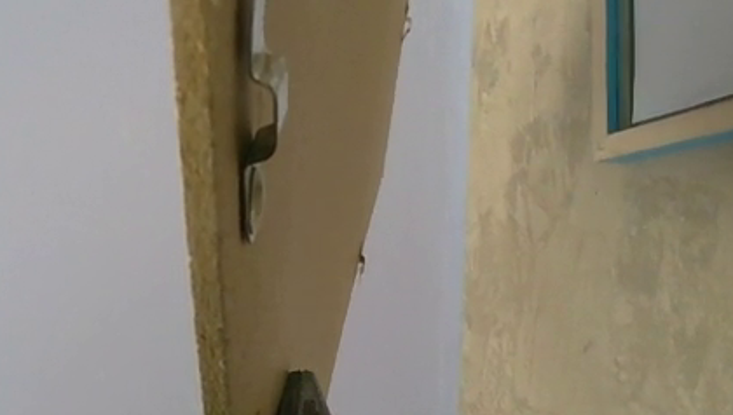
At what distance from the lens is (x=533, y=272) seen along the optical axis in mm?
584

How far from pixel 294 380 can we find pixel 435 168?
592 mm

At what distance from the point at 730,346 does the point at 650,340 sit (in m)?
0.06

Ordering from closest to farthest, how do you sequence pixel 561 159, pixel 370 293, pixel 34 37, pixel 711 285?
pixel 711 285 → pixel 561 159 → pixel 34 37 → pixel 370 293

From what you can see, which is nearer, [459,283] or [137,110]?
[137,110]

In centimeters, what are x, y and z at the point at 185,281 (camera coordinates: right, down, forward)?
(-15.8, 6.5, 64.1)

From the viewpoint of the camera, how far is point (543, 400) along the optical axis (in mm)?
562

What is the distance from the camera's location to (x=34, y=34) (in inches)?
23.91

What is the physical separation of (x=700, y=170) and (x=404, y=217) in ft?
1.02

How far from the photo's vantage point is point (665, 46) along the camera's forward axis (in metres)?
0.45

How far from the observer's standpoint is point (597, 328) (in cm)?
50.8

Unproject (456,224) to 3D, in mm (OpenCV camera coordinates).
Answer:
(83, 17, 715)

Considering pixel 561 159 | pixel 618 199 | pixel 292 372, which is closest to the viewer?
pixel 292 372

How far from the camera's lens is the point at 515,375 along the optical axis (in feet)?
1.98

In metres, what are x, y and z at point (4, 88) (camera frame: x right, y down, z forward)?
(-0.296, -0.097, 0.599)

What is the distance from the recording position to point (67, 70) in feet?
2.02

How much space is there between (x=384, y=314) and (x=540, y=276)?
0.17 m

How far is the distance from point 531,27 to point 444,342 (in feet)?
0.96

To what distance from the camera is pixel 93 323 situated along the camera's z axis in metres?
0.62

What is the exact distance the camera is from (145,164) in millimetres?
633

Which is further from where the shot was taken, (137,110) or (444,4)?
(444,4)

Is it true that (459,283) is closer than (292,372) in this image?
No

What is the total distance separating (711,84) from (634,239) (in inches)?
4.17
